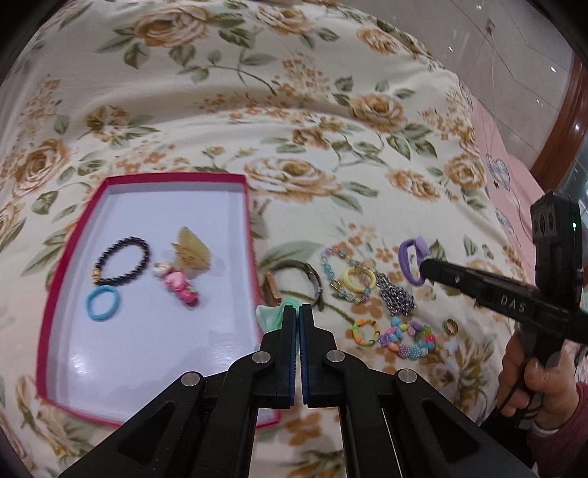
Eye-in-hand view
For this image, determine the depth of the red-rimmed tray @ (113, 352). Answer: 13.3 cm
Estimate depth: the spot at pixel (257, 399). Answer: 6.1 cm
Need the farther of the spot at pixel (365, 105) and the spot at pixel (393, 282) from the camera. Answer: the spot at pixel (365, 105)
Is distance camera to the spot at pixel (325, 93) smaller than 22 cm? (yes/no) Answer: no
Compare the depth of the spot at pixel (307, 125) and the spot at pixel (388, 321); which is closer to the camera? Answer: the spot at pixel (388, 321)
distance the red-rimmed tray @ (113, 352) and the spot at pixel (393, 282) Answer: 30.5 cm
Looking at this photo, what's the depth of the spot at pixel (465, 358)? Answer: 18.3 cm
How distant is the spot at pixel (307, 125) from the spot at pixel (465, 358)? Answer: 52.2 cm
